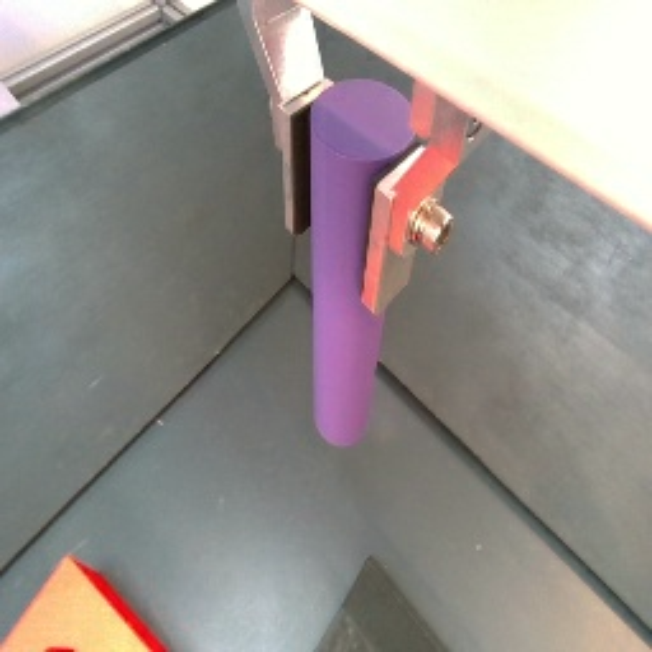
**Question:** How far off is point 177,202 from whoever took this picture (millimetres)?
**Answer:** Around 367 mm.

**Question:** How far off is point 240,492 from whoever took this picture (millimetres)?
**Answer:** Around 346 mm.

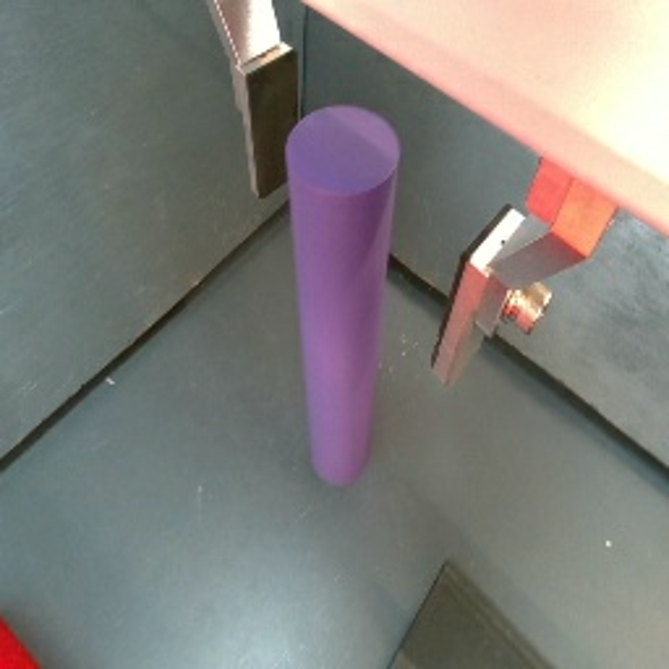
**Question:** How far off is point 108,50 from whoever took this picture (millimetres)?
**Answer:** Around 250 mm.

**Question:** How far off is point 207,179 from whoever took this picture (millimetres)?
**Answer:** Around 286 mm.

